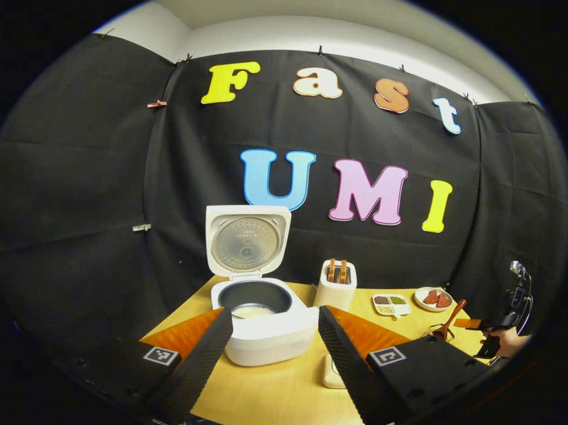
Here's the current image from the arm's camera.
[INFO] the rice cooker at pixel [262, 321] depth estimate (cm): 36.2
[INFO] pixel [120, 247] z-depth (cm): 67.7
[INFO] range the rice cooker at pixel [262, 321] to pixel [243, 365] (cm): 18.1
